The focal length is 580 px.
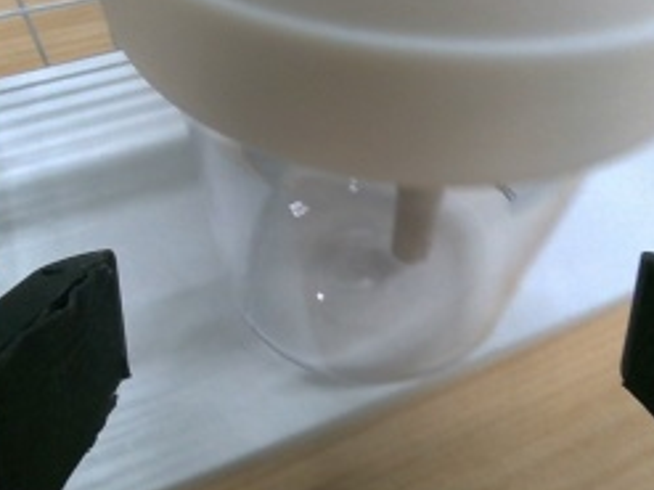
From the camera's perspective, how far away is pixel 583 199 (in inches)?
6.75

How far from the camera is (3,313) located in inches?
2.83

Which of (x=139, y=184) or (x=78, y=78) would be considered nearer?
(x=139, y=184)

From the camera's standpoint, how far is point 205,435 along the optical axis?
0.130 meters

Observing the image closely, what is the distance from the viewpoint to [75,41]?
22.8 cm

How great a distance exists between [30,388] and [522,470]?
11.9cm

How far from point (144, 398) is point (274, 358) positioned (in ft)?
0.104

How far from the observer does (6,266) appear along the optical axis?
15.4cm

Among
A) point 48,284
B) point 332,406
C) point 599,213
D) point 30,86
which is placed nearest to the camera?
point 48,284

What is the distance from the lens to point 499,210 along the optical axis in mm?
168

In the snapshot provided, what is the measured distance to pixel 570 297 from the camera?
153 millimetres

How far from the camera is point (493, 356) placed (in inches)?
5.75

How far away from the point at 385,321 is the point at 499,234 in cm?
4.4

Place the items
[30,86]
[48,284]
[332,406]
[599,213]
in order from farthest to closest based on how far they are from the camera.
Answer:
[30,86], [599,213], [332,406], [48,284]

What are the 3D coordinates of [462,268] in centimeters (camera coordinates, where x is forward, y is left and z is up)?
(15.6, -3.6, -0.6)

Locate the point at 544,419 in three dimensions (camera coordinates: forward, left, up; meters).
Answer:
(0.150, -0.056, -0.046)

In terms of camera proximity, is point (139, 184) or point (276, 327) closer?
point (276, 327)

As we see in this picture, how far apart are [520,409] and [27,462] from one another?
0.399 ft

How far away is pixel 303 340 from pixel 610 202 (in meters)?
0.101

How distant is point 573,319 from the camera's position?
152 mm

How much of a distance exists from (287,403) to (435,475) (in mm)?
42

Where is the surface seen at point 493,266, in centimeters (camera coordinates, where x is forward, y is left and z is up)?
(15.7, -4.5, -0.6)
